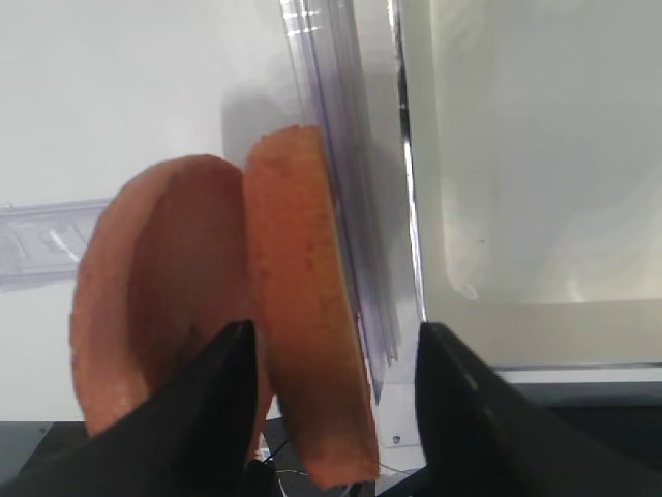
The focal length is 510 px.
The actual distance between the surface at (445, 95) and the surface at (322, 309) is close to 4 inches.
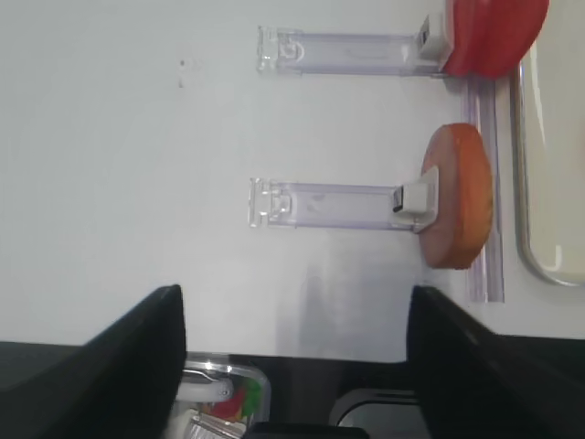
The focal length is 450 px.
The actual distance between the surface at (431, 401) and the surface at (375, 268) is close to 9 inches.
